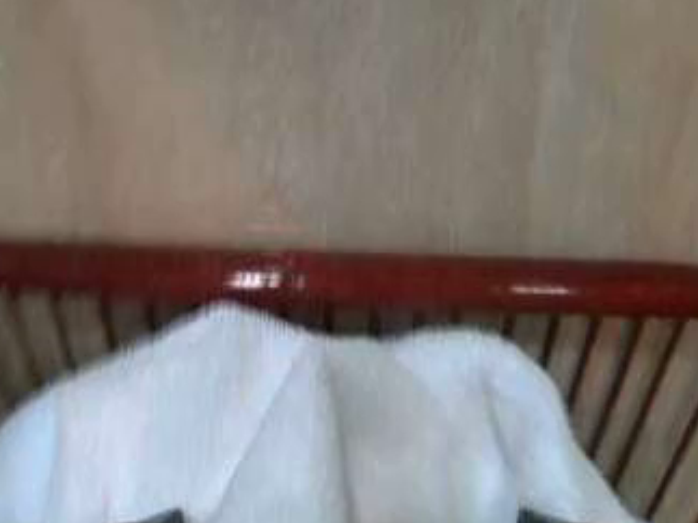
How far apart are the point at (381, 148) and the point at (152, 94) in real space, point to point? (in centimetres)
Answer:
Roughly 7.6 centimetres.
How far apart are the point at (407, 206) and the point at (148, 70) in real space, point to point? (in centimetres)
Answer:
Roughly 9.4 centimetres.
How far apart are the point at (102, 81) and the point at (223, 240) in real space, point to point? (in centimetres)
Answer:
Roughly 6.1 centimetres.
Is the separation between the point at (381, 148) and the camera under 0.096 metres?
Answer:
No
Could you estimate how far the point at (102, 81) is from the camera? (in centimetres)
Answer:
22.7 centimetres, roughly.
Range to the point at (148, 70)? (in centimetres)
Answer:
Maybe 22.5 centimetres.
